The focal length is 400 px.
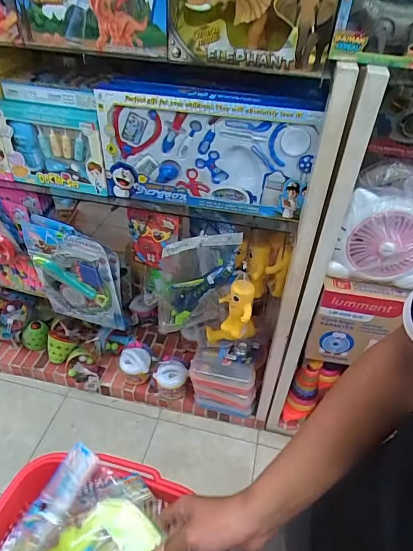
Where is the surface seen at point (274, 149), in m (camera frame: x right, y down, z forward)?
(0.151, -0.278, 0.876)

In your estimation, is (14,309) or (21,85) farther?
(14,309)

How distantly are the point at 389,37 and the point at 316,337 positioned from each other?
73.2 cm

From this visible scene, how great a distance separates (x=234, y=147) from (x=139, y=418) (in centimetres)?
110.1

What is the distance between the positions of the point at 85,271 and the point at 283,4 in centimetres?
84.7

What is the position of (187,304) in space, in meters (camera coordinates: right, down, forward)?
(-0.059, 0.089, 1.205)

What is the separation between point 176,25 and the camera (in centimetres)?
73.3

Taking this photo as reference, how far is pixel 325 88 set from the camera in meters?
0.74

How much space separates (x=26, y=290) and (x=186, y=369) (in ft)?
2.15

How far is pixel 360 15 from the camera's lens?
675 mm

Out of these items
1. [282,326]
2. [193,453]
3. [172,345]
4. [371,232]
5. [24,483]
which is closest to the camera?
[24,483]

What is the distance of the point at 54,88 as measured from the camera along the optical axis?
0.95 metres

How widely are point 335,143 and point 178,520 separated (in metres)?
0.70

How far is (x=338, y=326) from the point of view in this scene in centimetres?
107.4

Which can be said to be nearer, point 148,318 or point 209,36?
point 209,36

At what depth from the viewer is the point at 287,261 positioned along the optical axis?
3.883 ft

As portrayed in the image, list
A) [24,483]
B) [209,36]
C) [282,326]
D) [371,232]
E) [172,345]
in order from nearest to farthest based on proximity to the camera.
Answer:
[24,483]
[209,36]
[371,232]
[282,326]
[172,345]

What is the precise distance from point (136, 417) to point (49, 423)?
12.59 inches

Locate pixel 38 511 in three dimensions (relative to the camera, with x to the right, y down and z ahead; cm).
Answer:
(-23.7, 33.2, 55.7)

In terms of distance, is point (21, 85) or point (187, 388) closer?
point (21, 85)

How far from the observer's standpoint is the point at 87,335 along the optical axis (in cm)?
167.7

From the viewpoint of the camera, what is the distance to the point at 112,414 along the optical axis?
1526 mm

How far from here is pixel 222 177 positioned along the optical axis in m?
0.96
